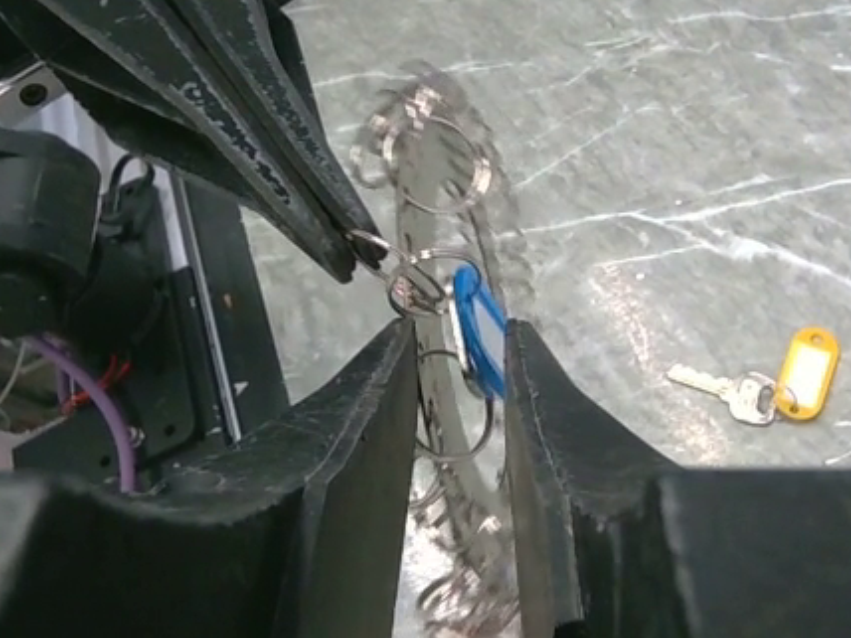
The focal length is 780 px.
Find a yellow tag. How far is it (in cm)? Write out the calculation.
Position in the image: (810, 364)
Edges: (782, 366), (829, 381)
Size in pixels = √((829 − 782)² + (381 − 366)²) = 49 px
Actual size ≈ 2.2 cm
Distance from the camera = focal length × actual size / size in pixels = 780 × 2.2 / 49 = 35.0 cm
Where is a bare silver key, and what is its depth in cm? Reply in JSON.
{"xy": [746, 394], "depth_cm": 37.7}
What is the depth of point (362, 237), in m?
0.149
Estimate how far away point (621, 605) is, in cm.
5.0
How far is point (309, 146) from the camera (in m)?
0.144
